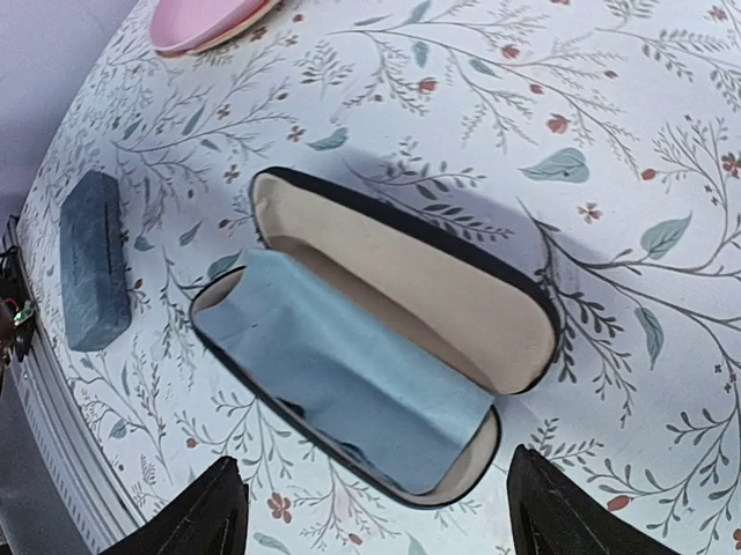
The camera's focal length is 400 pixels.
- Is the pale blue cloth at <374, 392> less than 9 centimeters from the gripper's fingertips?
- Yes
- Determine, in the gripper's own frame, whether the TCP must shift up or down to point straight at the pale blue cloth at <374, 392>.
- Down
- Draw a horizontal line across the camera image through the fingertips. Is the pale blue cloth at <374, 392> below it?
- No
